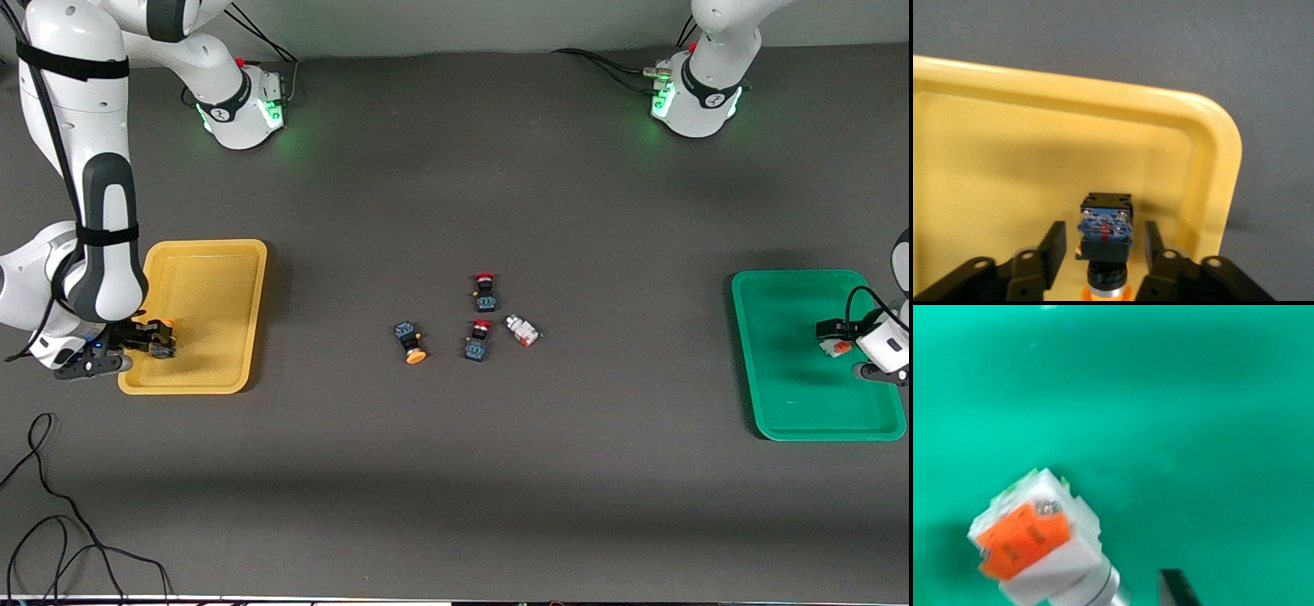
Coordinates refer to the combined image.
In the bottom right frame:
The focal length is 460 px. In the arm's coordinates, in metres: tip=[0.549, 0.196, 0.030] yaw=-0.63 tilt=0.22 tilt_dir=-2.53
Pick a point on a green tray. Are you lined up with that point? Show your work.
Green tray: at (1209, 317)
Going straight down, the gripper lands at: (1030, 599)
Error right in the image ~ 0.064 m
Error up in the image ~ 0.097 m
Image right, in the arm's axes = (cos(yaw), sin(yaw)) = (cos(-0.63), sin(-0.63)) = (0.808, -0.589)
Image up, in the arm's axes = (-sin(yaw), cos(yaw)) = (0.589, 0.808)
Move = error right * image right + error up * image up = 0.064 * (0.808, -0.589) + 0.097 * (0.589, 0.808) = (0.109, 0.041) m
New position = tip + move = (0.549, 0.196) + (0.109, 0.041) = (0.658, 0.237) m
Distance to move = sqrt(0.109**2 + 0.041**2) = 0.116 m
Lined up (within 0.02 m)? 0.116 >= 0.02, so no
